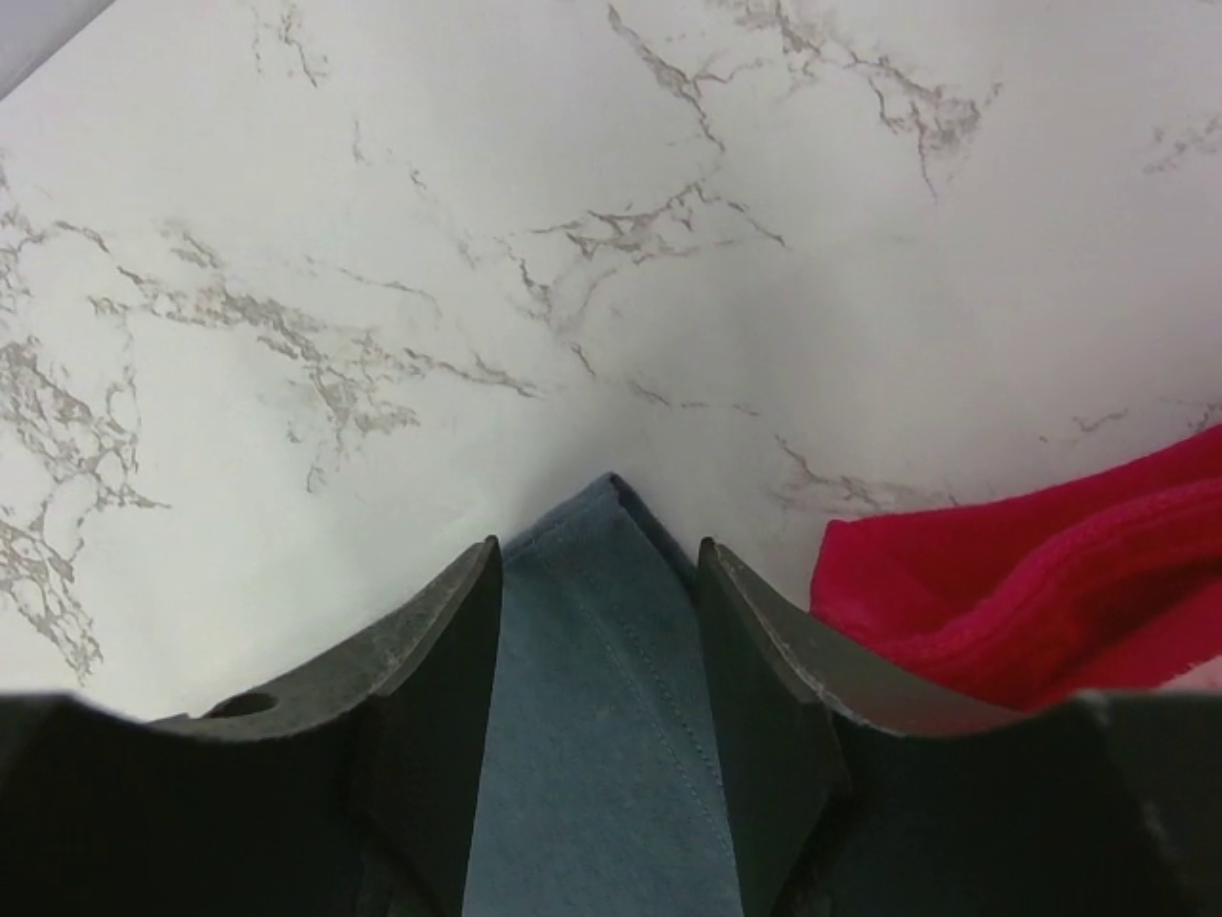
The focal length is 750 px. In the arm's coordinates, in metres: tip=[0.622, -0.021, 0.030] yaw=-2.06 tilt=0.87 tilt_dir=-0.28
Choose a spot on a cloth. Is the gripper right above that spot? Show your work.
Cloth: at (600, 820)
Going straight down, the gripper lands at: (607, 558)
Gap right in the image ~ -0.003 m
Gap up in the image ~ -0.057 m
Image right, in the arm's axes = (cos(yaw), sin(yaw)) = (cos(-2.06), sin(-2.06)) = (-0.470, -0.883)
Image up, in the arm's axes = (-sin(yaw), cos(yaw)) = (0.883, -0.470)
Move = gap right * image right + gap up * image up = -0.003 * (-0.470, -0.883) + (-0.057) * (0.883, -0.470) = (-0.049, 0.029) m
New position = tip + move = (0.622, -0.021) + (-0.049, 0.029) = (0.573, 0.008) m
Length of the move = sqrt((-0.049)**2 + 0.029**2) = 0.057 m
Lined up (within 0.02 m)? 0.057 >= 0.02, so no
